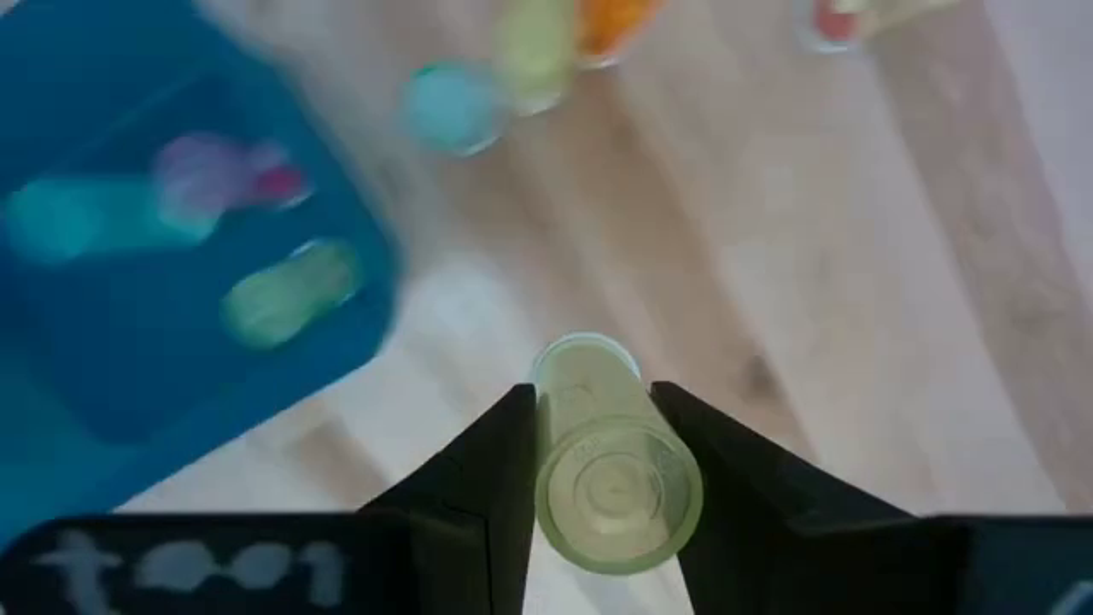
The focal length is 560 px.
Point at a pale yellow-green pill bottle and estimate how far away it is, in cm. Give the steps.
Pixel: (596, 462)
Edges: (536, 455), (691, 453)
Span in pixels = √((691 − 536)² + (455 − 453)²) = 155 px
Real span ≈ 2.2 cm
Distance from the camera = focal length × real span / span in pixels = 560 × 2.2 / 155 = 7.9 cm
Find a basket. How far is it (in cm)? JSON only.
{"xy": [154, 325], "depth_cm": 22.8}
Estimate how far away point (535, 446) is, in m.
0.09
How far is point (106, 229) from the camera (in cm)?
16.2
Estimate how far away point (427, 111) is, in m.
0.16
